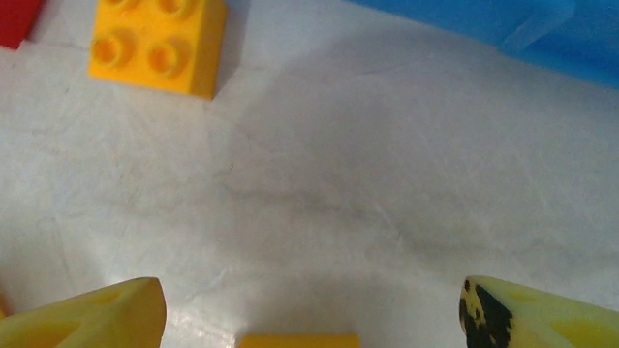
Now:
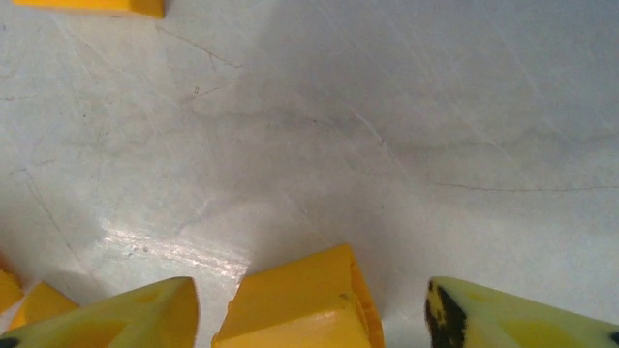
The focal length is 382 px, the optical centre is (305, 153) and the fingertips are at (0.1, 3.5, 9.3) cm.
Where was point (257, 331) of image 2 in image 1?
out of view
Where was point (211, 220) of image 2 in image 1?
[225, 292]
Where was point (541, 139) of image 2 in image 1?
[549, 251]
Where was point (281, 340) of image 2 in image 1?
out of view
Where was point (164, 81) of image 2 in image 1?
[202, 155]
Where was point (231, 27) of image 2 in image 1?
[271, 115]
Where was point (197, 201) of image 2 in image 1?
[213, 271]
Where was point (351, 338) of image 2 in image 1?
out of view
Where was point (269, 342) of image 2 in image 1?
out of view
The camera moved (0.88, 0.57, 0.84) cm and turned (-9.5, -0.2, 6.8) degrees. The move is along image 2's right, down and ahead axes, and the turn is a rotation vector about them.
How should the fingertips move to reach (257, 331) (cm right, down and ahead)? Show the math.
Match in image 1: out of view, so can't triangulate
Depth by eye ≈ 9.5 cm
Right of the camera = (x - centre x) × depth / focal length = (257 - 305) × 9.5 / 382 = -1.2 cm
Down from the camera = (y - centre y) × depth / focal length = (331 - 153) × 9.5 / 382 = 4.4 cm
Offset = (right, down, depth) - fingertips = (-1.2, 4.4, 9.5) - (0.1, 3.5, 9.3) = (-1.3, 0.9, 0.2) cm
Would closing now pinch that exact spot? yes
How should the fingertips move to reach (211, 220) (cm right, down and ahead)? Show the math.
Match in image 1: (225, 292)
Lens distortion: small
Without the rotation = (225, 292) rotated by (9.5, 0.2, -6.8) degrees = (243, 232)
Disparity in x = 243 - 211 = 32 px
Pixels from centre = 243 - 305 = -62 px
Depth = (focal length × move right - pixels from centre × move ahead) / disparity = (382 × 0.88 - (-62) × 0.84) / 32 = (336.16 - (-52.08)) / 32 = 388.24 / 32 = 12.1 cm
Right of the camera = (x - centre x) × depth / focal length = (211 - 305) × 12.1 / 382 = -3.0 cm
Down from the camera = (y - centre y) × depth / focal length = (220 - 153) × 12.1 / 382 = 2.1 cm
Offset = (right, down, depth) - fingertips = (-3.0, 2.1, 12.1) - (0.1, 3.5, 9.3) = (-3.1, -1.4, 2.8) cm
Would closing now pinch that exact spot? no
